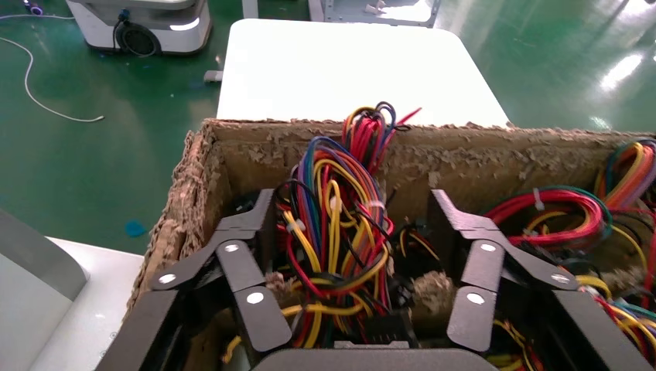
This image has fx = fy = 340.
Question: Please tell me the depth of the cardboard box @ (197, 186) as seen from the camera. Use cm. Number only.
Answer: 19.9

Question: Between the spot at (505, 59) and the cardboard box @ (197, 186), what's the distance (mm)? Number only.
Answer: 2136

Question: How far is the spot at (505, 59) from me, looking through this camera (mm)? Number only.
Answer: 1895

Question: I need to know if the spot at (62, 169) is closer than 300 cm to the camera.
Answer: yes

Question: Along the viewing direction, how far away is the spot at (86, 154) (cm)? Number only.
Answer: 140.8

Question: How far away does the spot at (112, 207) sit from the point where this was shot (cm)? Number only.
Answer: 125.7

